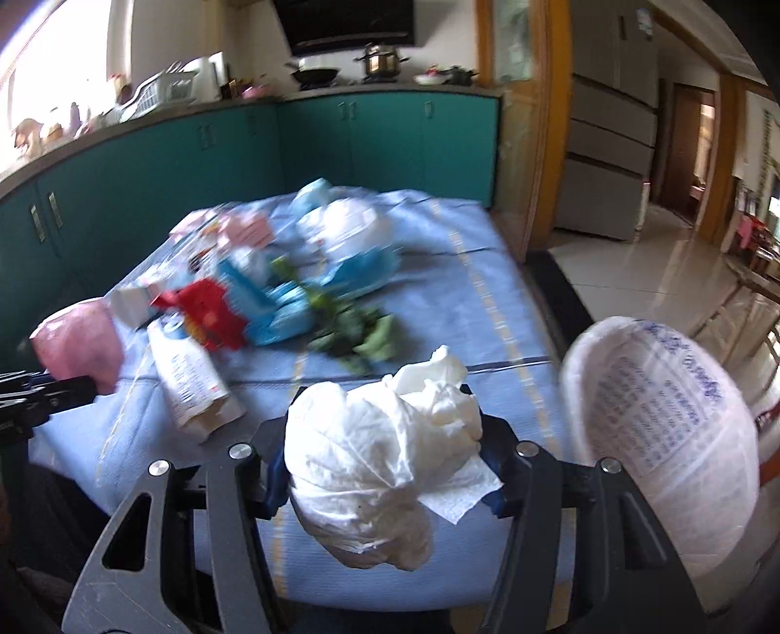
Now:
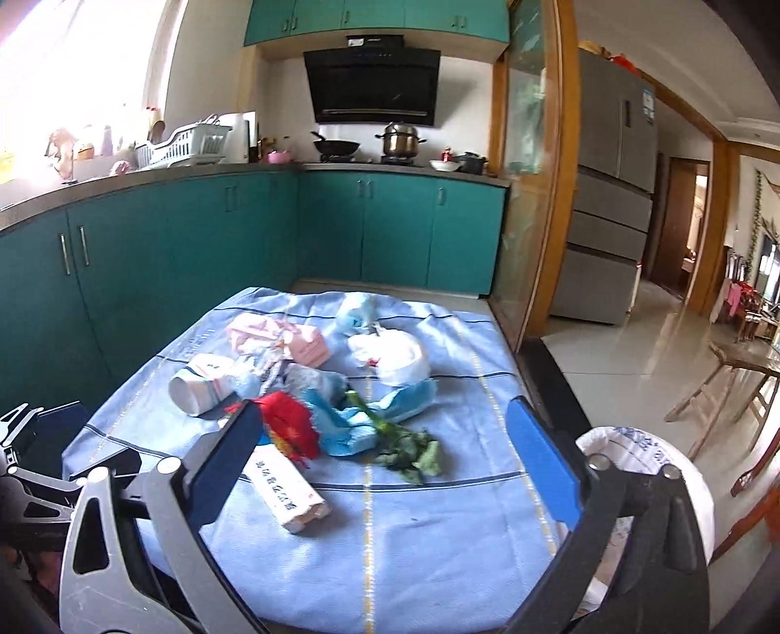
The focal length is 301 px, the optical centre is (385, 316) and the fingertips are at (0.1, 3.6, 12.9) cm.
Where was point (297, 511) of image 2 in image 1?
[197, 410]
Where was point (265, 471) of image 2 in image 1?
[176, 367]
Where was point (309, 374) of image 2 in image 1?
[239, 255]
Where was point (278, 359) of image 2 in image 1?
[212, 246]
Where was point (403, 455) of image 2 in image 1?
[341, 335]
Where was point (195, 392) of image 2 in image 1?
[130, 301]
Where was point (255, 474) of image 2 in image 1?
[166, 372]
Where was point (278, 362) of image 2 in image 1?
[212, 249]
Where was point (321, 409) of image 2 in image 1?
[243, 288]
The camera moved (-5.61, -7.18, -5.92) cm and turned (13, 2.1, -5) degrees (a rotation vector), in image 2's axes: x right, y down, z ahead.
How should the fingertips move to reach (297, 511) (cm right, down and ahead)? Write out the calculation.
Same point in image 1: (197, 410)
Lens distortion: too large to triangulate
Estimated depth ≈ 18.6 cm
Right of the camera ≈ -6.7 cm
Down from the camera ≈ 14.8 cm
From the fingertips = (right, down, depth) - fingertips = (-6.7, 14.8, 18.6) - (0.1, 3.6, 12.9) = (-6.8, 11.2, 5.7) cm
Is that point where the fingertips would close? no
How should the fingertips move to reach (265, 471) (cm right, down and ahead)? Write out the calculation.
Same point in image 1: (176, 367)
Lens distortion: too large to triangulate
Estimated depth ≈ 21.6 cm
Right of the camera ≈ -10.2 cm
Down from the camera ≈ 13.2 cm
From the fingertips = (right, down, depth) - fingertips = (-10.2, 13.2, 21.6) - (0.1, 3.6, 12.9) = (-10.3, 9.6, 8.7) cm
Is that point where the fingertips would close? no
